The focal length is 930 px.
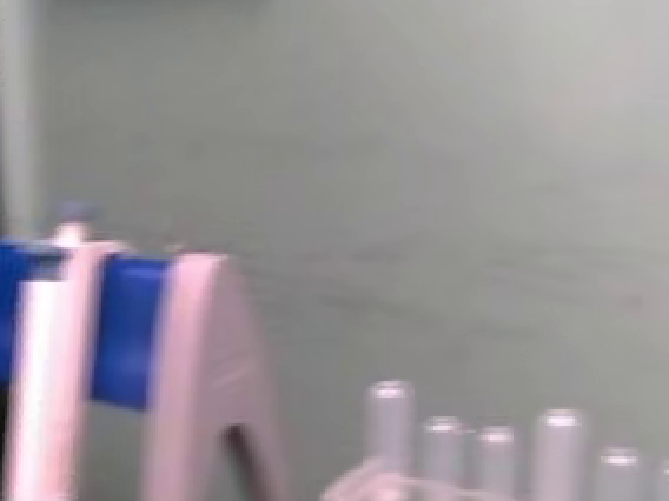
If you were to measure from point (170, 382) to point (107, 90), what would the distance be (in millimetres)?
608

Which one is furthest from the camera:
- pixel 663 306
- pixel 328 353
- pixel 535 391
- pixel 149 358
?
pixel 328 353

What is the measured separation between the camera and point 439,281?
80.5cm

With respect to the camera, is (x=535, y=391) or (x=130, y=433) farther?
(x=130, y=433)

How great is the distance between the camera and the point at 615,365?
0.741m

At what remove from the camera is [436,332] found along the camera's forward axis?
0.815 metres

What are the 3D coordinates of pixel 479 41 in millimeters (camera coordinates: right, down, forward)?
(117, -168, 749)

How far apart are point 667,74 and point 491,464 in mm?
433

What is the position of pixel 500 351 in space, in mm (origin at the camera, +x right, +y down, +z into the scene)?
(142, 87, 789)

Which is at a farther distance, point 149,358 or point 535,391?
point 535,391

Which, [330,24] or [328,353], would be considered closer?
[330,24]

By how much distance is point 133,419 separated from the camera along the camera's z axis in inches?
40.16

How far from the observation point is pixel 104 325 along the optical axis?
43.3 cm

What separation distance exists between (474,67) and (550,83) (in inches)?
2.54

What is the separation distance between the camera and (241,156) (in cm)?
88.3

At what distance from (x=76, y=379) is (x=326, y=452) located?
0.515 meters

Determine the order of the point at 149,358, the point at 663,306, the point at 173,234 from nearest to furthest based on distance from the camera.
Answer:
the point at 149,358
the point at 663,306
the point at 173,234

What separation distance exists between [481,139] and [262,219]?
9.15 inches

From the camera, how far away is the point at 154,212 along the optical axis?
0.948 m

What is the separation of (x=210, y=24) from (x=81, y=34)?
0.521 feet

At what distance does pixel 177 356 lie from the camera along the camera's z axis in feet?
1.325

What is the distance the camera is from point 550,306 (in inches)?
29.89

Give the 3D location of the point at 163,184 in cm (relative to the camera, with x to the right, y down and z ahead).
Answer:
(-17.0, -6.5, 93.6)
